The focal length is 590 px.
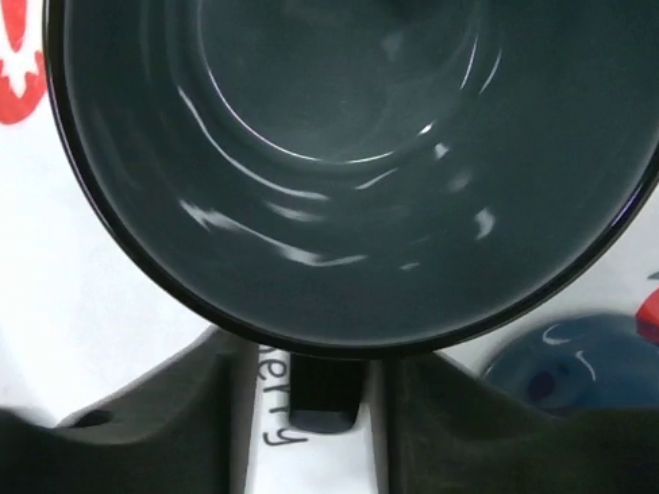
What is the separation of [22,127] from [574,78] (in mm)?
144

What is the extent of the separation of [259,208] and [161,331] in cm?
9.3

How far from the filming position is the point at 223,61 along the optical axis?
0.449 feet

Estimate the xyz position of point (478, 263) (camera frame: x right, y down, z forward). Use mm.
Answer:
(27, 3, 109)

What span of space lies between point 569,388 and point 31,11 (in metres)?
0.185

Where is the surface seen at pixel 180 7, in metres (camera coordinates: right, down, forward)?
(-0.032, -0.051, 0.125)

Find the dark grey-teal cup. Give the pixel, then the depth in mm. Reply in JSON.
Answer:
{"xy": [369, 116], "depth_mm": 145}

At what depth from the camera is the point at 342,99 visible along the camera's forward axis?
14.5 centimetres

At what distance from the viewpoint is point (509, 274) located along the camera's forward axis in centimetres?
10.4

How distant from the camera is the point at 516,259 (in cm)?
10.6

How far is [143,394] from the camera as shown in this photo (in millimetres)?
85

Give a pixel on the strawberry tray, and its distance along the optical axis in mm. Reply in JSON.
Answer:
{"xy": [85, 278], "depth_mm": 187}

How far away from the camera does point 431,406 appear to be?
0.081 metres

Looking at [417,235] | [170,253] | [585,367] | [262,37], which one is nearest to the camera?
[170,253]

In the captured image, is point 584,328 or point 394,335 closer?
point 394,335

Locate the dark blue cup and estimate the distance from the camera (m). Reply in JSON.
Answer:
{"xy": [598, 366], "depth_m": 0.179}

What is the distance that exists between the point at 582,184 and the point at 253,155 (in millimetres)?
70

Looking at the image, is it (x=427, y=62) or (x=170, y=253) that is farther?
(x=427, y=62)

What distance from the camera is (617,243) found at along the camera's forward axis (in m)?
0.191

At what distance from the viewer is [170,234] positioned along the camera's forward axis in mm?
101
